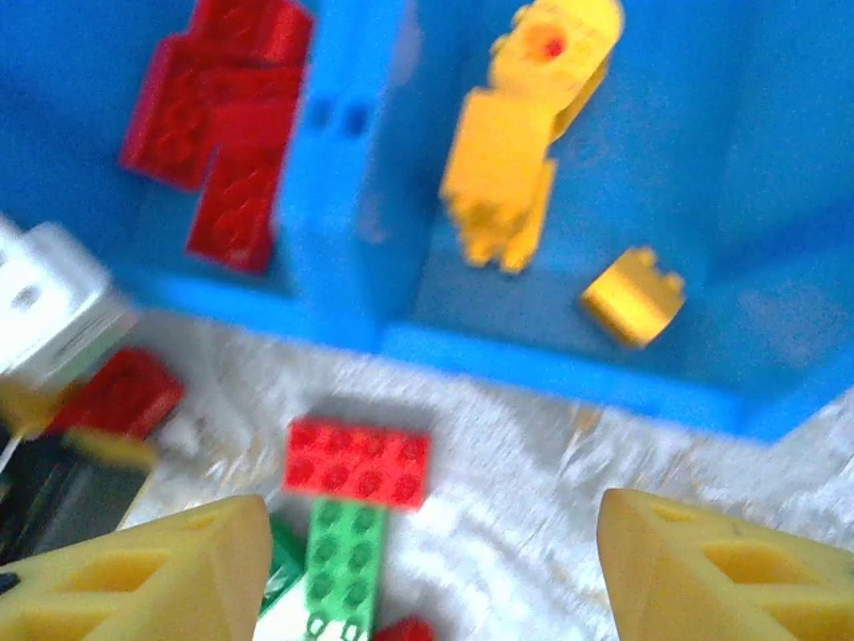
If a sheet slid horizontally across the camera's lens and covered the yellow brick at [635, 301] before the red lego at [336, 460], which side did it come in from, right or left? -> right
Approaching the yellow brick at [635, 301] to sweep it over to the red lego at [336, 460]: come at it from the left or right, in camera terms? -> right
